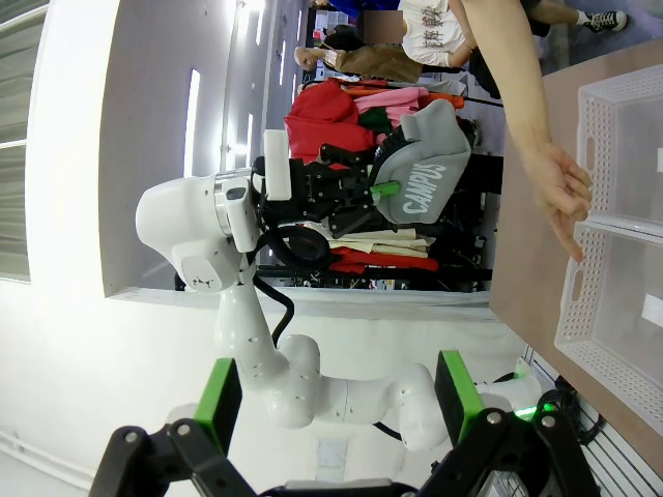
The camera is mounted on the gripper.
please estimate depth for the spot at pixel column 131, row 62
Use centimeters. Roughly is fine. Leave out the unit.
181
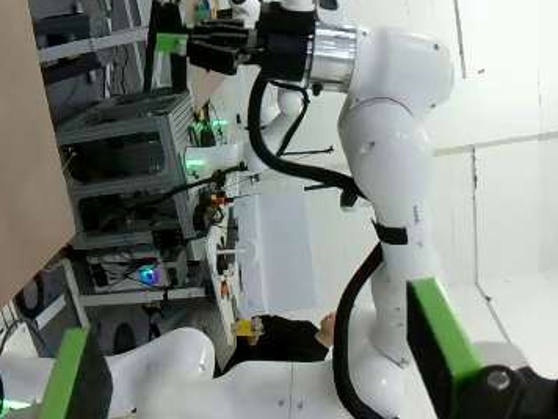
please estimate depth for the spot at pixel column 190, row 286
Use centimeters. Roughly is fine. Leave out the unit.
306
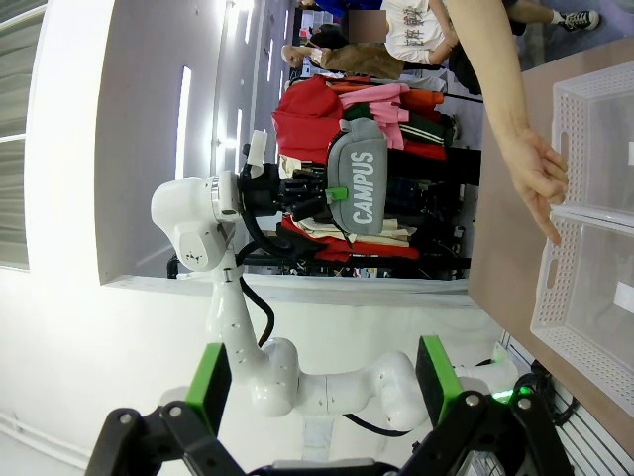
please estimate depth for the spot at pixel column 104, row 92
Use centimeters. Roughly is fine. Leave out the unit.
167
